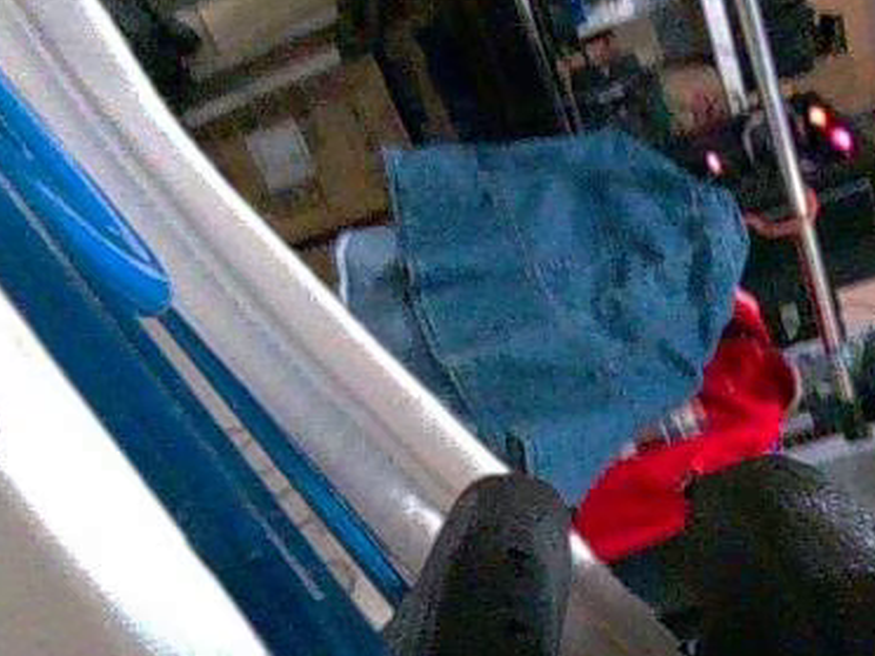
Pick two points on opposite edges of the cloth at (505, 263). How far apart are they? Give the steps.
Real size ≈ 36.2 cm
Edges: (391, 197), (702, 378)
Size in the image = √((702 − 391)² + (378 − 197)²) = 360 px
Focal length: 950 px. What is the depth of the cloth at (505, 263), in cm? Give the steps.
Distance = focal length × real size / size in the image = 950 × 36.2 / 360 = 95.5 cm
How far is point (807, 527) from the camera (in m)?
0.074
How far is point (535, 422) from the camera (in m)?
0.839
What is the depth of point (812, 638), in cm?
6.7
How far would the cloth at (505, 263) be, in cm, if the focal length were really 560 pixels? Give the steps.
Distance = focal length × real size / size in the image = 560 × 36.2 / 360 = 56.3 cm
